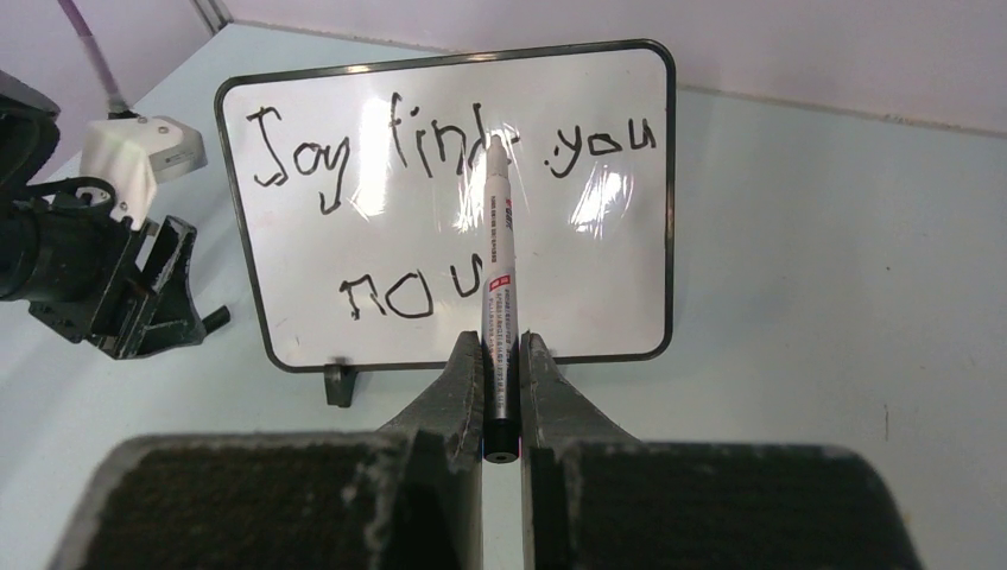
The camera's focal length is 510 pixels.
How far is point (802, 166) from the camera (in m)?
0.477
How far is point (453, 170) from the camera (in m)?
0.346
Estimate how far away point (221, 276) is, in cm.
47.4
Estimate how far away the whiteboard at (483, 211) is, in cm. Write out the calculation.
True size ≈ 29.5 cm
Opposite edges: (242, 231), (672, 197)
Apparent size = √((672 − 242)² + (231 − 197)²) = 431 px
Distance from the camera = focal length × true size ÷ apparent size = 510 × 29.5 ÷ 431 = 34.9 cm
